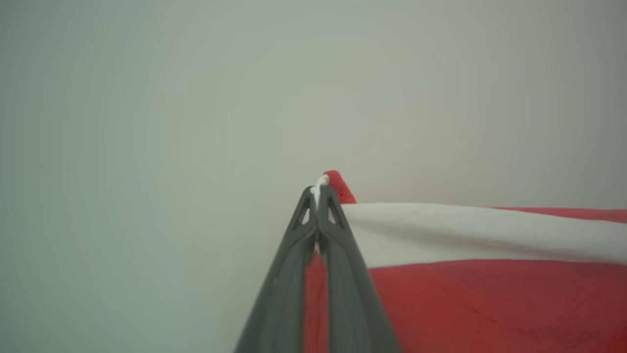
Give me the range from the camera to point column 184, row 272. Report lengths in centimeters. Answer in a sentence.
The distance between the lens and point column 184, row 272 is 33.5 cm.

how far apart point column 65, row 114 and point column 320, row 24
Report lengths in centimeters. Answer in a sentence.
The distance of point column 65, row 114 from point column 320, row 24 is about 32.5 cm.

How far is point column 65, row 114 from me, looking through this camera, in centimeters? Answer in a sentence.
Point column 65, row 114 appears at a camera distance of 26.1 cm.

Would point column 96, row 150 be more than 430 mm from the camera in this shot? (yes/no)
no

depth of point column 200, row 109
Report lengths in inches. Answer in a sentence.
The estimated depth of point column 200, row 109 from the camera is 11.7 in.

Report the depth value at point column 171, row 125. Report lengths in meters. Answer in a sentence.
Seen from the camera, point column 171, row 125 lies at a depth of 0.291 m.

